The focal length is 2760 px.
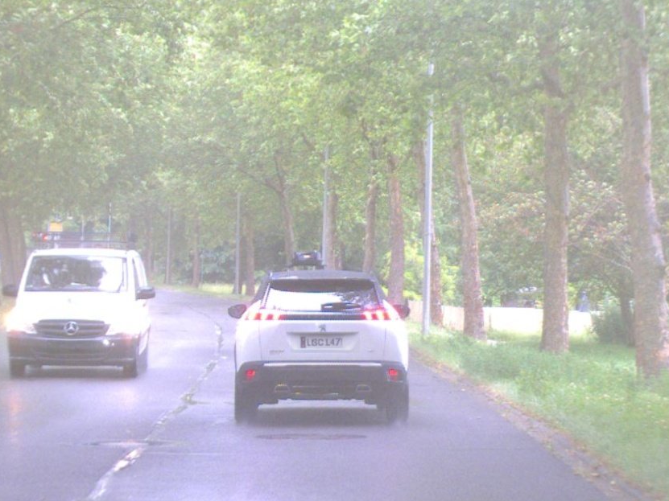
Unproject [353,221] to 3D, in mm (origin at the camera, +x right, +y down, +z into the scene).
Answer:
(188, -281, 26788)

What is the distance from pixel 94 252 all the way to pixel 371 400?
1516 cm

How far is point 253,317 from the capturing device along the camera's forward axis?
29016mm

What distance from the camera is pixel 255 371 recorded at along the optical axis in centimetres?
2666

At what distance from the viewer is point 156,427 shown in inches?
1058

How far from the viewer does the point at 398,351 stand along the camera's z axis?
2679 centimetres

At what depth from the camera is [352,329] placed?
1052 inches

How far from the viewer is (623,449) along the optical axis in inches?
880

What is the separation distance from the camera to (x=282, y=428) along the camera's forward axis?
26.8 meters

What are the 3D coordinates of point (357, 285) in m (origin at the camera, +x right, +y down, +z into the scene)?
(0.23, 0.34, 27.09)

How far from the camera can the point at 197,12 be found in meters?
59.7

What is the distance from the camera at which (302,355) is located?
26729 millimetres

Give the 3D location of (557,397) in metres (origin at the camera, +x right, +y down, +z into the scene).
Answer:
(2.48, 1.62, 30.54)

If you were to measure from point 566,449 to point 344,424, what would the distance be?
370 cm
